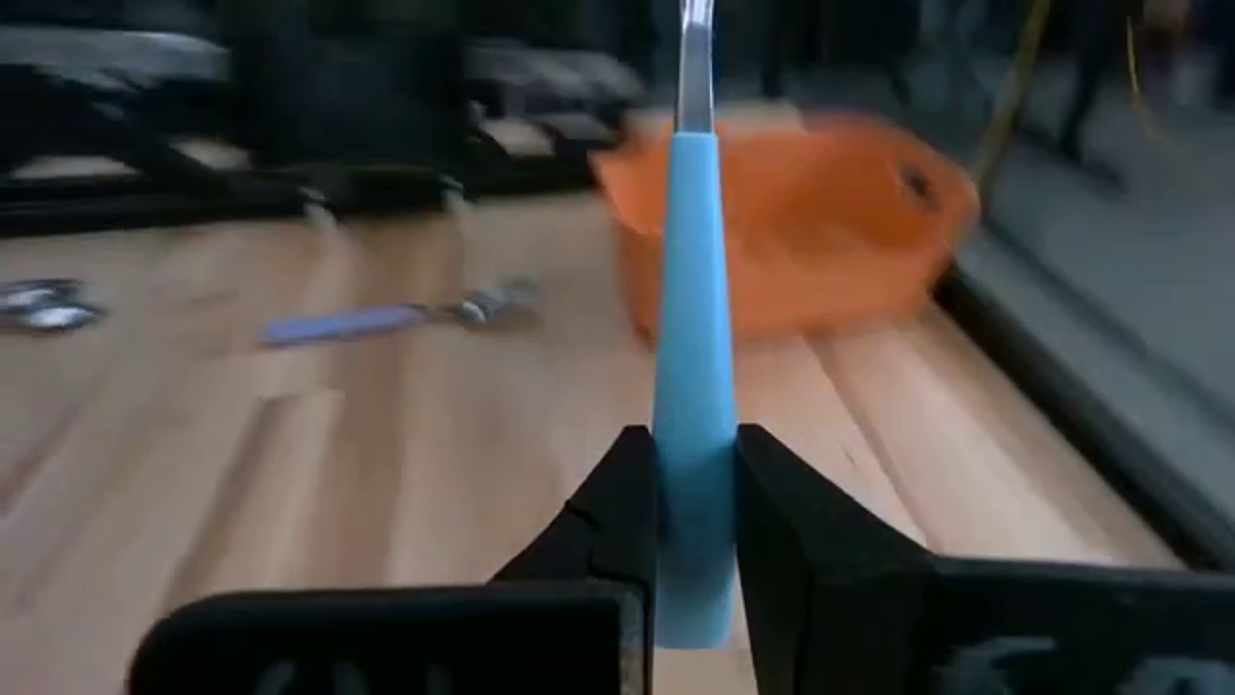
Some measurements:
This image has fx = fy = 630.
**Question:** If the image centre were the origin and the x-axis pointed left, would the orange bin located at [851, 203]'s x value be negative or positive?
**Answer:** negative

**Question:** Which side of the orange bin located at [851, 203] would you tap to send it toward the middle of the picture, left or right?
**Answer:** right

